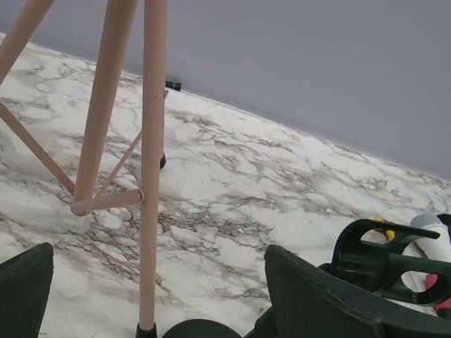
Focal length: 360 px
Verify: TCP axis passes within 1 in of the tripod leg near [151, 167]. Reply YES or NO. NO
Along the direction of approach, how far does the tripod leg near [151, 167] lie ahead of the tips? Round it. about 10 cm
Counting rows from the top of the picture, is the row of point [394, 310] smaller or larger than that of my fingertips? larger
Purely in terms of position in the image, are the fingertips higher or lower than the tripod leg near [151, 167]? lower
